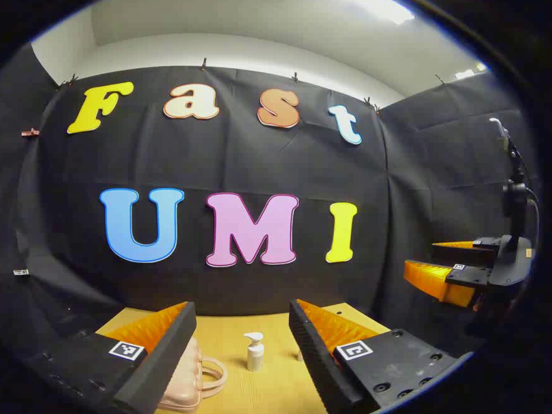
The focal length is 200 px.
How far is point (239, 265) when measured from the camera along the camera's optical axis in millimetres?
785

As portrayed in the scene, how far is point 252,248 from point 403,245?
0.901 m

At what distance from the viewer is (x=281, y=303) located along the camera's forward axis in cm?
85.0

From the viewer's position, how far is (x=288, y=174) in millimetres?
894

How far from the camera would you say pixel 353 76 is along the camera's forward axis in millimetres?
1308

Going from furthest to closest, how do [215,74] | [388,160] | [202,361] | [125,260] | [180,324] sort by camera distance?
[388,160] → [215,74] → [125,260] → [202,361] → [180,324]

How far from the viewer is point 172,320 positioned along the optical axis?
9.7 centimetres

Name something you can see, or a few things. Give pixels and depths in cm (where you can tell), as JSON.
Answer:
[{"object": "wooden table", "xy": [274, 396]}, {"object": "closed pink suitcase", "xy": [193, 383]}, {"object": "pump bottle", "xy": [254, 352], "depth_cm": 41.7}]

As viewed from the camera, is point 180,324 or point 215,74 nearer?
point 180,324

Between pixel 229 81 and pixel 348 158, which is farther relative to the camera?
pixel 348 158

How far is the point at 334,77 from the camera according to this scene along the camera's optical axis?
1.197 metres

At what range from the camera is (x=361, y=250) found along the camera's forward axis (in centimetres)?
101.7

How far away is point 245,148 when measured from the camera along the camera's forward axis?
0.835 metres

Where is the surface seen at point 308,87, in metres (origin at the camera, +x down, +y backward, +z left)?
(-0.823, -1.032, -0.230)

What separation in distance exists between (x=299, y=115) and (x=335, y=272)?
93.0cm

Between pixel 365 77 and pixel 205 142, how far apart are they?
174.2 centimetres

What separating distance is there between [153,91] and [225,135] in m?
0.465

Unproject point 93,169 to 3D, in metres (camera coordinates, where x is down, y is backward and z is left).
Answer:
(-0.188, -0.567, 0.736)
